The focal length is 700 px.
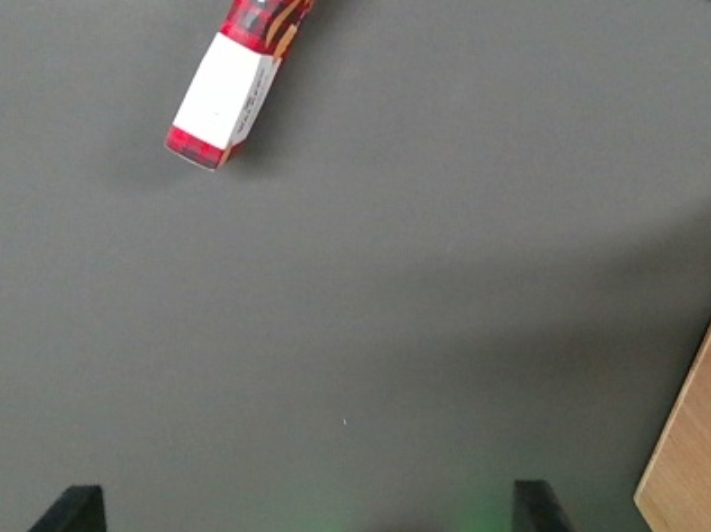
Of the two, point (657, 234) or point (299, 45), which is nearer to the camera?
point (299, 45)

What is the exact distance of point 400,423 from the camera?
2.248 ft

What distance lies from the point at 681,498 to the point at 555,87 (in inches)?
15.17

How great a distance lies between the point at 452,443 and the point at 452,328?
123 millimetres

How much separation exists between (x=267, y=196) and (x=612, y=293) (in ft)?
1.079

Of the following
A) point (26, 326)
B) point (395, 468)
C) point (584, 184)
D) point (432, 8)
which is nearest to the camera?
point (432, 8)

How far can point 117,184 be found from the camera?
2.012ft

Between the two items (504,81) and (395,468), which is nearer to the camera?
(504,81)

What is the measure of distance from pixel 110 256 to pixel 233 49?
24.8 centimetres

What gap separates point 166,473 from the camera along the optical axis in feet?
2.303

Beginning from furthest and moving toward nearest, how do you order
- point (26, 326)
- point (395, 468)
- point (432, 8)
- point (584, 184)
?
point (395, 468)
point (26, 326)
point (584, 184)
point (432, 8)

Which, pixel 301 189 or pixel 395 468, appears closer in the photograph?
pixel 301 189

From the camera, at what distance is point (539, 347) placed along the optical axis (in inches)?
26.01

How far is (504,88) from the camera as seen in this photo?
589 mm

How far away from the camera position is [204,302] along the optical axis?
2.122 ft

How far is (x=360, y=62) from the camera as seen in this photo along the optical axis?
0.582 meters

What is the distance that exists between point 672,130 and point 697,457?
0.291 meters

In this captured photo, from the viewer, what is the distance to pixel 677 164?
60.9 centimetres

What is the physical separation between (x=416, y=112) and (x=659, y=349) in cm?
32.4

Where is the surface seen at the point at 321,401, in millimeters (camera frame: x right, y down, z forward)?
(-33, 132, 678)

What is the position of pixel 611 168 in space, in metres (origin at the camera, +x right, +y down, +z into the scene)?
(0.224, -0.086, 0.610)

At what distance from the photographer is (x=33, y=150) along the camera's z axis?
0.604 metres

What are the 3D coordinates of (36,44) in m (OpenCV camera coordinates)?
(-0.265, -0.185, 0.577)
